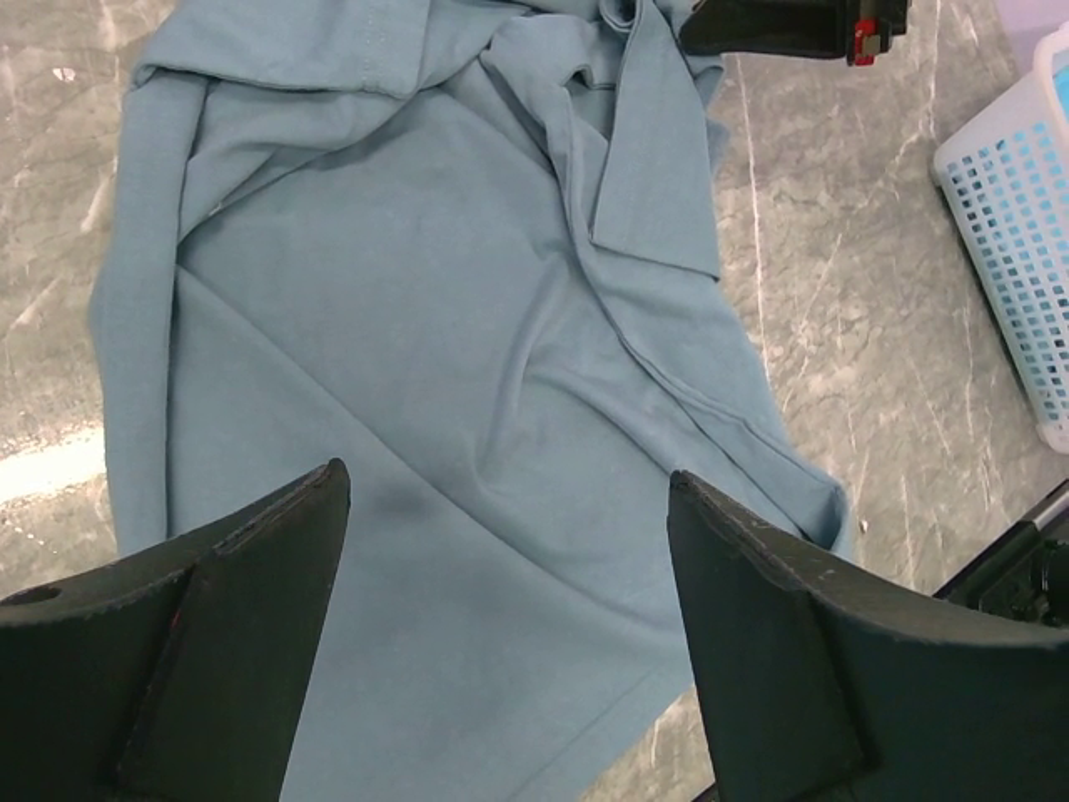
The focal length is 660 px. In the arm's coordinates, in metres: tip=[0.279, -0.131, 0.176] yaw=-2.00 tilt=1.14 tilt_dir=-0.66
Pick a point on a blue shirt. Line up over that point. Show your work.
Blue shirt: pixel (451, 335)
Where the gripper would land: (358, 509)
Gap right in the image ≈ 0.040 m
Gap up in the image ≈ 0.086 m
Image right, in the arm's axes = (cos(yaw), sin(yaw)) = (cos(-2.00), sin(-2.00)) = (-0.416, -0.909)
Image up, in the arm's axes = (-sin(yaw), cos(yaw)) = (0.909, -0.416)
Move = gap right × image right + gap up × image up = 0.040 × (-0.416, -0.909) + 0.086 × (0.909, -0.416) = (0.062, -0.072) m
Target = tip + move = (0.279, -0.131) + (0.062, -0.072) = (0.341, -0.203) m
Distance to move = √(0.062² + (-0.072)²) = 0.095 m
Lined up before the move (within 0.02 m)? 0.095 ≥ 0.02, so no
